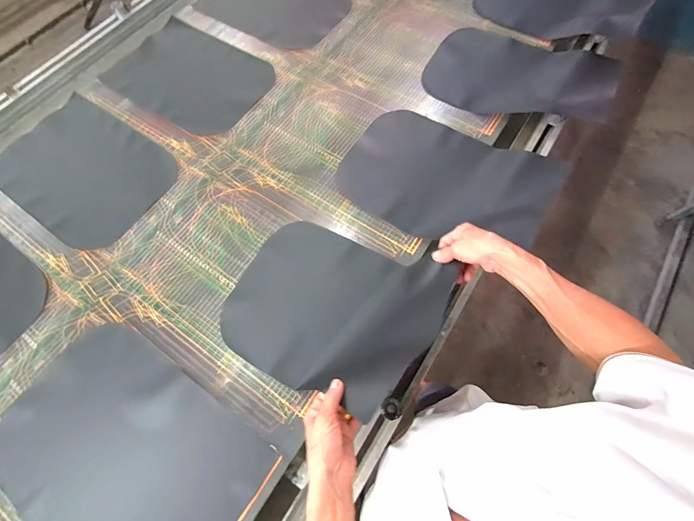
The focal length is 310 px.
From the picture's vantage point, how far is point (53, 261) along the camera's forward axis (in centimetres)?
66.2

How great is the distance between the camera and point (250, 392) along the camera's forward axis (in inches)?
22.72

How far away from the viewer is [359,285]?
0.645 metres

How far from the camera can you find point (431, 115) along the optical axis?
80.2 centimetres

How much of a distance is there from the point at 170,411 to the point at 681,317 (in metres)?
1.781

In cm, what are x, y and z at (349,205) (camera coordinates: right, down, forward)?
(0.3, -12.8, 71.6)

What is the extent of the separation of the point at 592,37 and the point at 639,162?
2.899 ft

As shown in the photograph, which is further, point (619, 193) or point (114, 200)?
point (619, 193)

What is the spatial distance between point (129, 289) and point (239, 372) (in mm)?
307

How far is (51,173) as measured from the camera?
715 millimetres

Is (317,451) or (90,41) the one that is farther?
(90,41)

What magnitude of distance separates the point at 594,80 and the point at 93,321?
49.84 inches

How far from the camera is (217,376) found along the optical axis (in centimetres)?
58.8

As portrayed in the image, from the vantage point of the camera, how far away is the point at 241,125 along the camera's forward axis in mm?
806

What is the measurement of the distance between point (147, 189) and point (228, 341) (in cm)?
45.5

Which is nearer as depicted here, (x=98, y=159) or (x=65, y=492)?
(x=65, y=492)

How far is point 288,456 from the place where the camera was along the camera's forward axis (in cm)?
53.6

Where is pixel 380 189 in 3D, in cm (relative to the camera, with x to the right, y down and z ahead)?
(8.2, -17.5, 76.7)

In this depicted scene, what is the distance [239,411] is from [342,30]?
1.051 m

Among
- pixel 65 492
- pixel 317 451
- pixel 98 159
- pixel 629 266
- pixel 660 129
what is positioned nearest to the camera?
pixel 317 451

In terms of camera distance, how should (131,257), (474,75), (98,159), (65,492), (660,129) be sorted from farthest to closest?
(660,129), (474,75), (98,159), (131,257), (65,492)

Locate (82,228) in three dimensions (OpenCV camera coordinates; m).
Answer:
(-0.598, -0.070, 0.684)

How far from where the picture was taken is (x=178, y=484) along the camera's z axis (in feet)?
1.778
